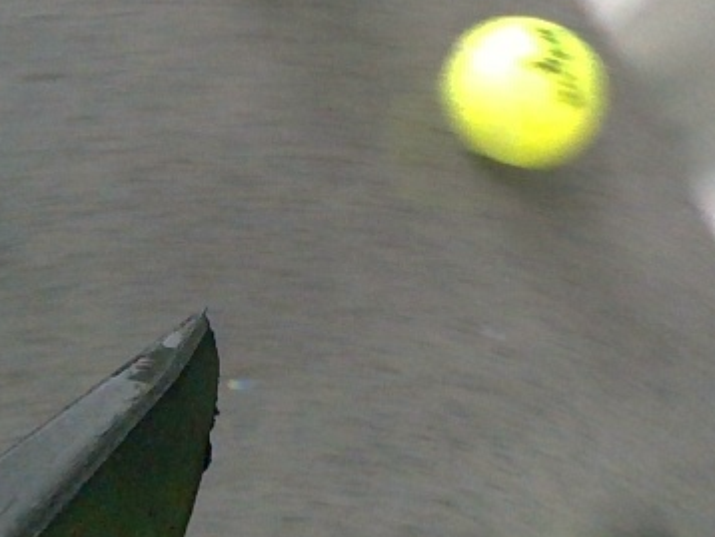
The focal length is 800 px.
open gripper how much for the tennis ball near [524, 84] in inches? ~3.0 in
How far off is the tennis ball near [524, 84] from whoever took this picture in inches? ~13.4 in
